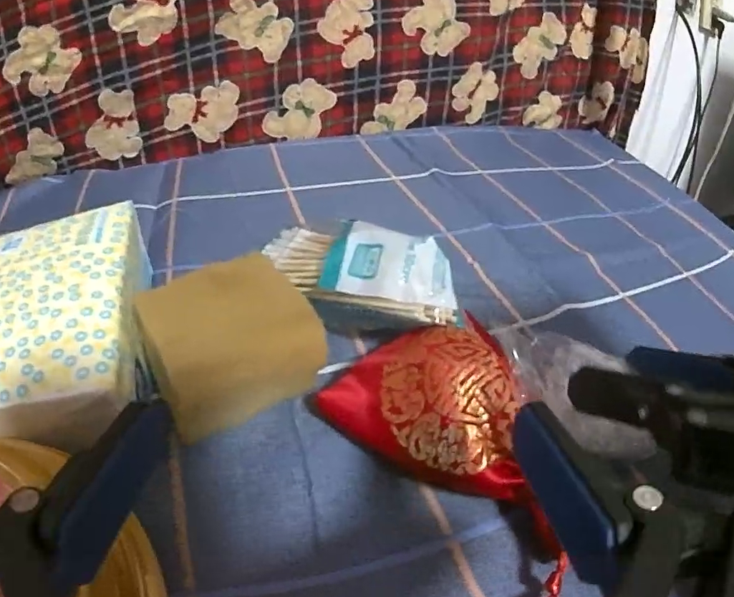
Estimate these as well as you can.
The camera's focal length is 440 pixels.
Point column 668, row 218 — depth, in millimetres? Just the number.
341
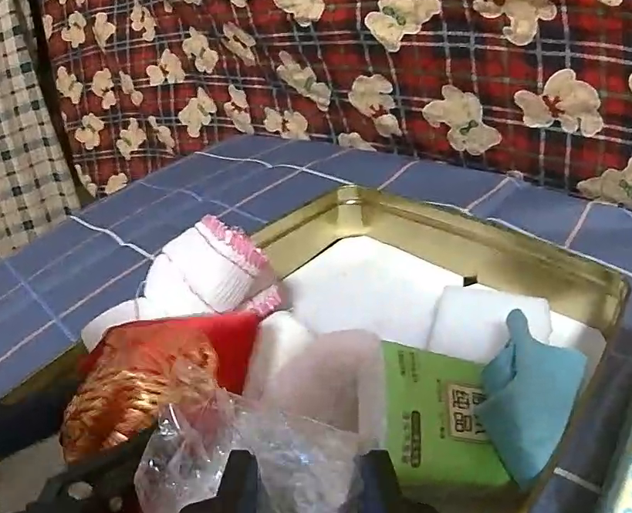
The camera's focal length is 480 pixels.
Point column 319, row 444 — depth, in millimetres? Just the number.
114
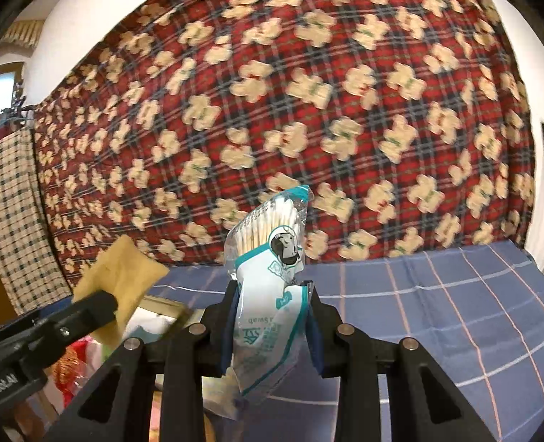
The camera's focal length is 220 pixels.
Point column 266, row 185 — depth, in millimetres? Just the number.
392
